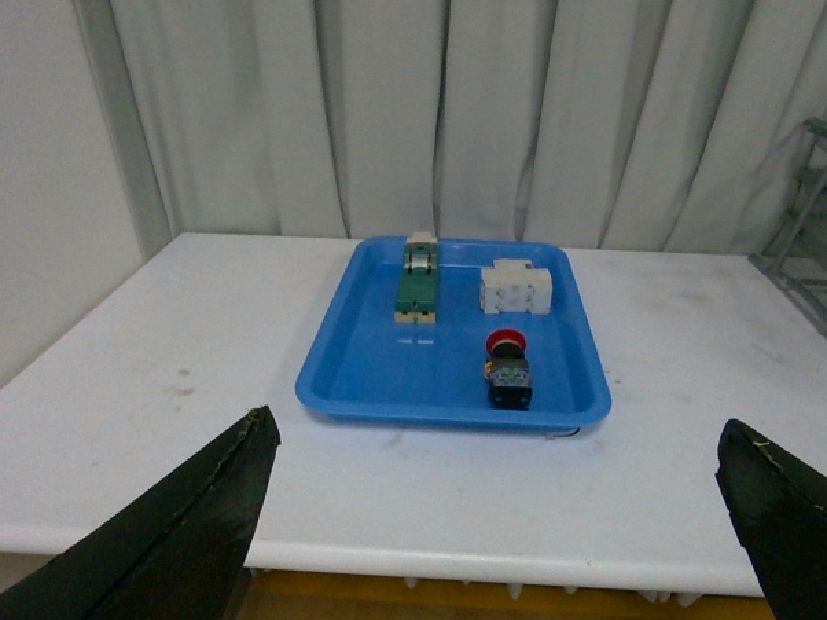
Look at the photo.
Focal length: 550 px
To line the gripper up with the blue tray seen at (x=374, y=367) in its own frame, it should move 7.1 centimeters left and 25.1 centimeters down.
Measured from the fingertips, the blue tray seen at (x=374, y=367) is 43.4 centimeters away.
